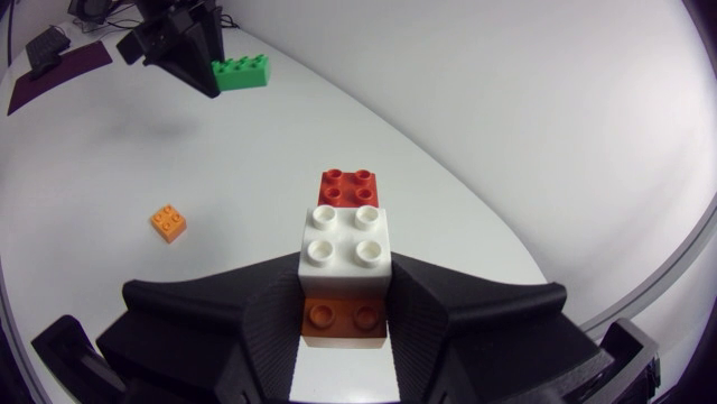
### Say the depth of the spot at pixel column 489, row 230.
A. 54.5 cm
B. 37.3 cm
A

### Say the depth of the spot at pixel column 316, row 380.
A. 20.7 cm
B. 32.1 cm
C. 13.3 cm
A

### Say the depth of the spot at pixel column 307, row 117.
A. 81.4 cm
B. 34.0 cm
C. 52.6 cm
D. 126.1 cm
C

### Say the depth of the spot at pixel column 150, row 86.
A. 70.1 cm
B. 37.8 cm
B

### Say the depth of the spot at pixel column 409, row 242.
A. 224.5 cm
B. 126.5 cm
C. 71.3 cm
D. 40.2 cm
D

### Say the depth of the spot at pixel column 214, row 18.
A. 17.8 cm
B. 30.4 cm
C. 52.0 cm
A

